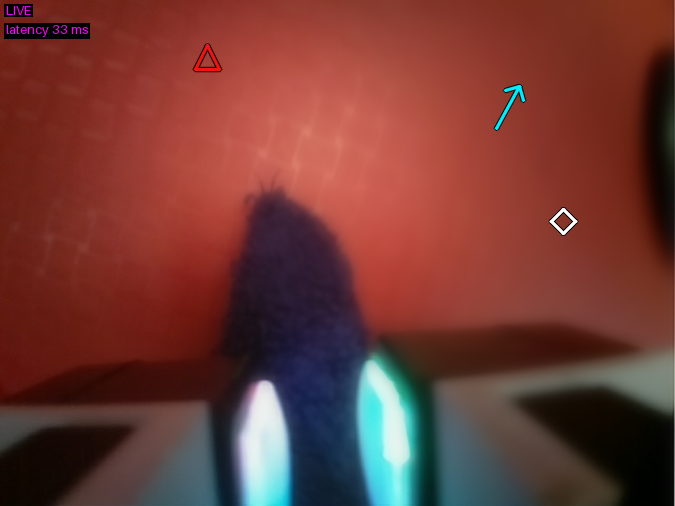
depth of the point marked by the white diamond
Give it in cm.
I'd say 11.2 centimetres.
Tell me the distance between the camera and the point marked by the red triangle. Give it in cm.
Roughly 9.5 centimetres from the viewpoint.
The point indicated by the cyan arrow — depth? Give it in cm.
Approximately 10.7 centimetres.
